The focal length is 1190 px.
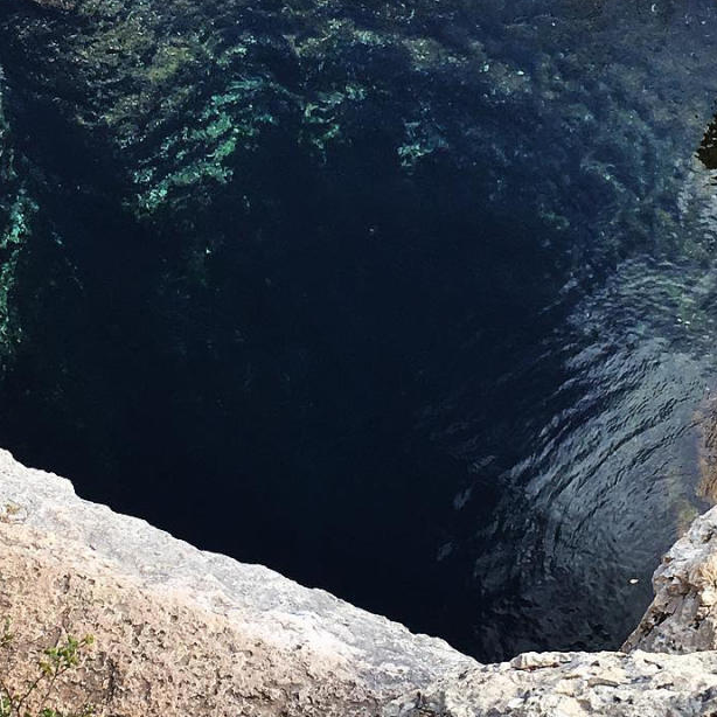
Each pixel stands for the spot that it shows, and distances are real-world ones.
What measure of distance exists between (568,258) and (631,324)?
466mm

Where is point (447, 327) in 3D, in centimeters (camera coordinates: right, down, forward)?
(40, -14, 542)

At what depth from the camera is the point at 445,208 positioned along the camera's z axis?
5.88 meters

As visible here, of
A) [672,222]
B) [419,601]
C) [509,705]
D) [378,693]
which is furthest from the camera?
[672,222]

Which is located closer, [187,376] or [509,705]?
[509,705]

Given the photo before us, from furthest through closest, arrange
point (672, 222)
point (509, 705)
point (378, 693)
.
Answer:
point (672, 222)
point (378, 693)
point (509, 705)

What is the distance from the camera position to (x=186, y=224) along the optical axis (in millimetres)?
5673

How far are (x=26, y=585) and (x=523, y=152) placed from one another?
3594 millimetres

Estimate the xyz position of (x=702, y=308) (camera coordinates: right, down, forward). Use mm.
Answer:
(1596, -233, 5597)

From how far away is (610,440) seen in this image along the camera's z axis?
5.11 meters

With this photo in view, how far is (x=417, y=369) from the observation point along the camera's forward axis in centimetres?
529

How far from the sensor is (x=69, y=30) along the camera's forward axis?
653cm

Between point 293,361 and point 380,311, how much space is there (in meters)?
0.49

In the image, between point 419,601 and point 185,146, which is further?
point 185,146

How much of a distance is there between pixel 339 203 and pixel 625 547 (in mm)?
2137

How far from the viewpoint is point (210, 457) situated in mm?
5027

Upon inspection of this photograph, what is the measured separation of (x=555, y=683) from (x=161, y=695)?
1.45 meters

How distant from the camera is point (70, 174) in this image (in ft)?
19.2

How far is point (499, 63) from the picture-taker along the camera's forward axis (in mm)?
6581

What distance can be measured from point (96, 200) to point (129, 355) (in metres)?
0.94

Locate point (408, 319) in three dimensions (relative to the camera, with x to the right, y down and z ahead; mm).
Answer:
(225, -179, 5444)

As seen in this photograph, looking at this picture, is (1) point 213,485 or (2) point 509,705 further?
(1) point 213,485

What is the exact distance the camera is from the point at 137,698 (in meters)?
3.46
